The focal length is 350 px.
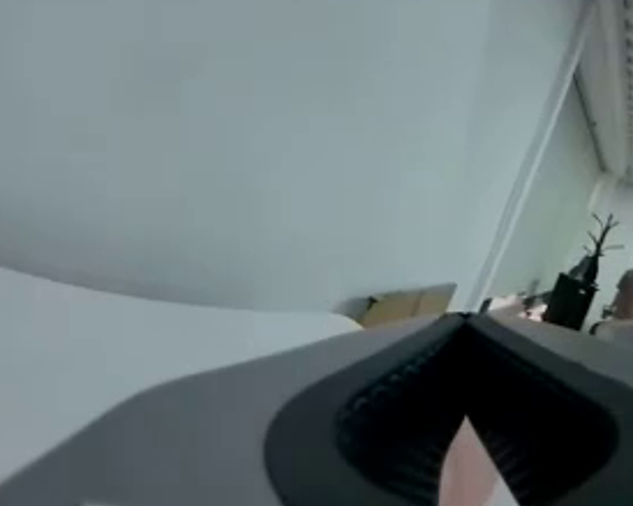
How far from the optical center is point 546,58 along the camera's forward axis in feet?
3.67

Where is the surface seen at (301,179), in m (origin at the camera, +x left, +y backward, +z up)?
(0.034, -0.730, 0.147)

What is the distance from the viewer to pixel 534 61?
106.9 centimetres

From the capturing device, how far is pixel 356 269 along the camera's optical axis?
3.194 ft

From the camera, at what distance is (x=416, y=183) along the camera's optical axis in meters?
0.97

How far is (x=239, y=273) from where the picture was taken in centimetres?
75.2

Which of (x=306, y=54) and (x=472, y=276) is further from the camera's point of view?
(x=472, y=276)

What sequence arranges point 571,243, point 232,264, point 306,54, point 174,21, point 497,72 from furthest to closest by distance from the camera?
point 571,243, point 497,72, point 232,264, point 306,54, point 174,21

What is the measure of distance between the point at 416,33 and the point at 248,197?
20.88 inches

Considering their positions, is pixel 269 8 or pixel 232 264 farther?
pixel 232 264

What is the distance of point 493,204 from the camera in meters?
1.36

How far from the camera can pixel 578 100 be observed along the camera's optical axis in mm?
1970

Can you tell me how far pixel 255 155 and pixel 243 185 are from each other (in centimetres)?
5.8

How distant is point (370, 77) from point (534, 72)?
949 millimetres

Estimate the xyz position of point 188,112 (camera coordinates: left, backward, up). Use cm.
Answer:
(21.1, -54.8, 20.5)

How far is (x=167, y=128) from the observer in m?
0.54

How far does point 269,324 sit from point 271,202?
23.6 cm

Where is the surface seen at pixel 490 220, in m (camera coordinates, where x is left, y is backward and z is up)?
(-0.746, -1.408, 0.116)

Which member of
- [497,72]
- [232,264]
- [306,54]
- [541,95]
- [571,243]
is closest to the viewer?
[306,54]

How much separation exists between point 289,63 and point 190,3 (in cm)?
19.8

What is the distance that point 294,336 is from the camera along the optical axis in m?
0.61

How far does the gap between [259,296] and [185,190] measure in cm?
29.2
